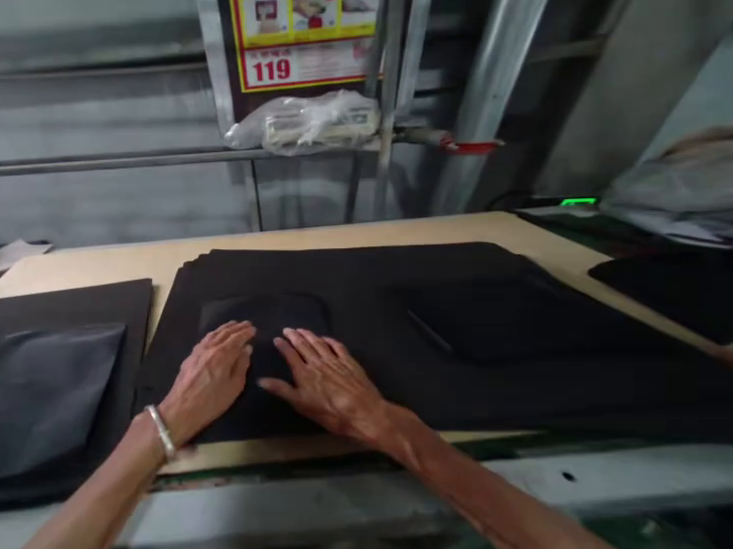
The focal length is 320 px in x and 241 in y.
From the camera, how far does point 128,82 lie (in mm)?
962

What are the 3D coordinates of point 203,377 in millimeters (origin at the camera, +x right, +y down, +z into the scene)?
(-147, 130, 284)

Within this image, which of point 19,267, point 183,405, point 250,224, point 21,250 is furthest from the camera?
point 250,224

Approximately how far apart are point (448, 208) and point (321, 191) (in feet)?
2.386

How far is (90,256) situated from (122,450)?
59.5 cm

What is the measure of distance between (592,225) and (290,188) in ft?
3.695

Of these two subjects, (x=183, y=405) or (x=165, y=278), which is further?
(x=165, y=278)

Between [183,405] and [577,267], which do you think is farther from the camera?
[577,267]

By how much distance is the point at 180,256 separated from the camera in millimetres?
600

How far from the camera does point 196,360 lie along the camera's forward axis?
0.999 feet

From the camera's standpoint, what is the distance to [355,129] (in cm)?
77.9

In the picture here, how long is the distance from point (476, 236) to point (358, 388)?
1.907ft

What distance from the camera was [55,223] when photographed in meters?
1.252

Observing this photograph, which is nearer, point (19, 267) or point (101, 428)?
point (101, 428)

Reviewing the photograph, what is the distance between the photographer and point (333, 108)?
73.1 cm

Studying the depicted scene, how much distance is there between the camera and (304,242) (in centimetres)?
68.5

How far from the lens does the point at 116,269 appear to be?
21.65 inches

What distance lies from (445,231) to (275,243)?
384mm

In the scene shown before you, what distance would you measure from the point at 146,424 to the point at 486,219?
908mm

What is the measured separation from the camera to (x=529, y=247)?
791 millimetres

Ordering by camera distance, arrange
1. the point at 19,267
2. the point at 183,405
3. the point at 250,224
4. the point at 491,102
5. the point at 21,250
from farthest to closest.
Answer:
1. the point at 250,224
2. the point at 491,102
3. the point at 21,250
4. the point at 19,267
5. the point at 183,405

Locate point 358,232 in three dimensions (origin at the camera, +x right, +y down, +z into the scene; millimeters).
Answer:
(-20, -128, 766)

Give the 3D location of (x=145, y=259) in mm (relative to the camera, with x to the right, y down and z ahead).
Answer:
(-460, -38, 589)
